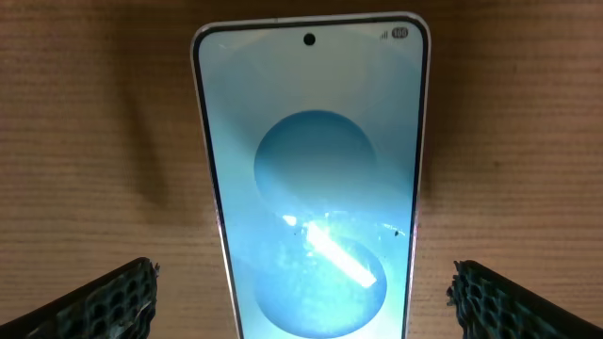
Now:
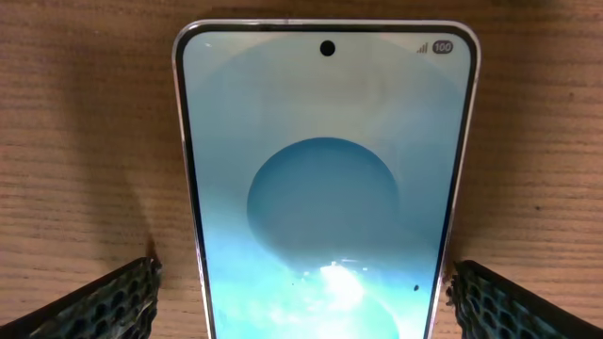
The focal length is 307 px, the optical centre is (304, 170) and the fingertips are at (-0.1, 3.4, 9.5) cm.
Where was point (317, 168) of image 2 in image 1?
[307, 136]
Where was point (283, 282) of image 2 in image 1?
[287, 233]
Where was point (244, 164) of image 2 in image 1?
[250, 135]
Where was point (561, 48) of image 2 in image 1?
[503, 28]
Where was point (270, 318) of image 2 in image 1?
[279, 265]
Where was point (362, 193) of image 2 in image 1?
[345, 156]
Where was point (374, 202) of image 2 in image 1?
[355, 163]
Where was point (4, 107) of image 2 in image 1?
[60, 102]
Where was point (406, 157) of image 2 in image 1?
[378, 124]
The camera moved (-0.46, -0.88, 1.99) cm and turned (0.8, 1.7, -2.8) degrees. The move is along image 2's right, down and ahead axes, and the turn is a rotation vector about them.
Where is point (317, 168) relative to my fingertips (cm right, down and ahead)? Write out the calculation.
In image 1: (307, 136)
Lens distortion: small
Without the rotation = (307, 136) rotated by (-0.8, -1.7, 2.8) degrees = (299, 140)
Shift in y = 140 − 168 = -28 px
Pixels from centre = 140 − 170 = -30 px
Depth = (focal length × move down − pixels from centre × move ahead) ÷ shift = (307 × (-0.88) − (-30) × 1.99) ÷ (-28) = (-270.16 − (-59.7)) ÷ (-28) = -210.46 ÷ (-28) = 7.5 cm
Right of the camera = (x − centre x) × depth ÷ focal length = (317 − 304) × 7.5 ÷ 307 = 0.3 cm
Down from the camera = (y − centre y) × depth ÷ focal length = (168 − 170) × 7.5 ÷ 307 = 0.0 cm
Offset = (right, down, depth) − fingertips = (0.3, 0.0, 7.5) − (-0.1, 3.4, 9.5) = (0.4, -3.4, -2.0) cm
Between the fingers? no
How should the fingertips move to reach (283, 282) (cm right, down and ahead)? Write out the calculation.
In image 1: (287, 233)
Lens distortion: small
Without the rotation = (287, 233) rotated by (-0.8, -1.7, 2.8) degrees = (275, 236)
Shift in y = 236 − 282 = -46 px
Pixels from centre = 236 − 170 = 66 px
Depth = (focal length × move down − pixels from centre × move ahead) ÷ shift = (307 × (-0.88) − 66 × 1.99) ÷ (-46) = (-270.16 − 131.34) ÷ (-46) = -401.5 ÷ (-46) = 8.7 cm
Right of the camera = (x − centre x) × depth ÷ focal length = (283 − 304) × 8.7 ÷ 307 = -0.6 cm
Down from the camera = (y − centre y) × depth ÷ focal length = (282 − 170) × 8.7 ÷ 307 = 3.2 cm
Offset = (right, down, depth) − fingertips = (-0.6, 3.2, 8.7) − (-0.1, 3.4, 9.5) = (-0.5, -0.2, -0.8) cm
Between the fingers? yes
